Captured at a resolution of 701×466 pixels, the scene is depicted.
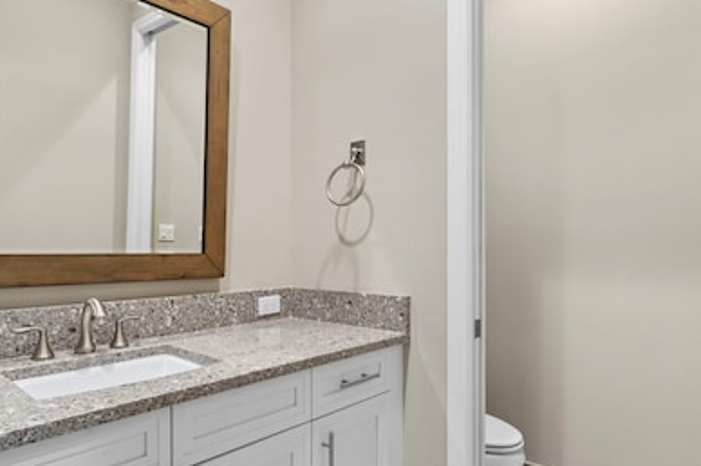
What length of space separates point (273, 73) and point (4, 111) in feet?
3.23

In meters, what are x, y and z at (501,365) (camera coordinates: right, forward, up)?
(0.71, 2.46, -0.64)

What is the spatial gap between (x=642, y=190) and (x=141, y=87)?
192 centimetres

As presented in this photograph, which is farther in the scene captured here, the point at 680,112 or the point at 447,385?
the point at 680,112

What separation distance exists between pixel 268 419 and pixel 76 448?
0.46 meters

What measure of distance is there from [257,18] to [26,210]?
110 cm

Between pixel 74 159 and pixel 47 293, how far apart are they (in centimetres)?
38

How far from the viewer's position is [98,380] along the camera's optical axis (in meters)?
1.22

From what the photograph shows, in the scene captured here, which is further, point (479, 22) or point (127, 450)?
point (479, 22)

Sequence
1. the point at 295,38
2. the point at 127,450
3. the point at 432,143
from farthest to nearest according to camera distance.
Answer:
the point at 295,38
the point at 432,143
the point at 127,450

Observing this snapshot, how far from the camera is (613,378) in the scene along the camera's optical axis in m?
2.15

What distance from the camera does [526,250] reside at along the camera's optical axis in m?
2.41

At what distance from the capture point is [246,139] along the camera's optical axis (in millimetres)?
1855

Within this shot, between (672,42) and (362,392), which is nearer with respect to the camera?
(362,392)

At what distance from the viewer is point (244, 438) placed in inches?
44.1

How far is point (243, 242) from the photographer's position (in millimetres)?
1821

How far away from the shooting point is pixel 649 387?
6.80 feet

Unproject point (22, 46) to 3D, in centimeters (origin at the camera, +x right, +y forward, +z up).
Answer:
(-87, 127, 49)

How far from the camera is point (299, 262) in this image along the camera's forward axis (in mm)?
1958

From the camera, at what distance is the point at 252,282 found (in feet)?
6.05

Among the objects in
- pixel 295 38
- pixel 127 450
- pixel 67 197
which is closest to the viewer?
pixel 127 450

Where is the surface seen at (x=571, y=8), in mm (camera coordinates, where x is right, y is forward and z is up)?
(948, 2299, 975)

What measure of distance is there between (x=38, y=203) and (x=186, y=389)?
0.72 m
